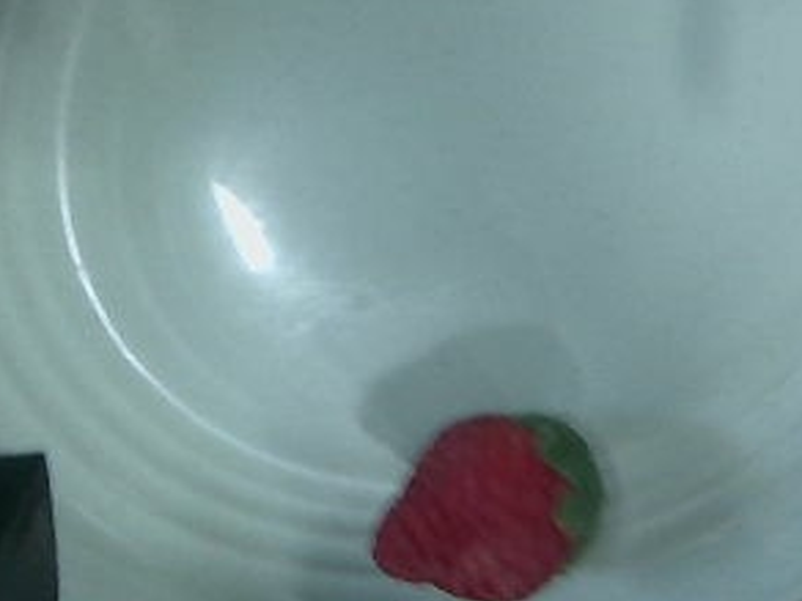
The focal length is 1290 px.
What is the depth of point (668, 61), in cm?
19.5
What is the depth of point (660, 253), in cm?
21.0
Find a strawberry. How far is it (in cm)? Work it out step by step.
Pixel: (498, 506)
Edge pixels: (447, 591), (554, 419)
Span in pixels = sqrt((554 - 447)**2 + (591 - 419)**2) = 203 px
Physical span ~ 3.5 cm
Depth = focal length * physical span / span in pixels = 1290 * 3.5 / 203 = 22.2 cm
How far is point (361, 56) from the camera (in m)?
0.19
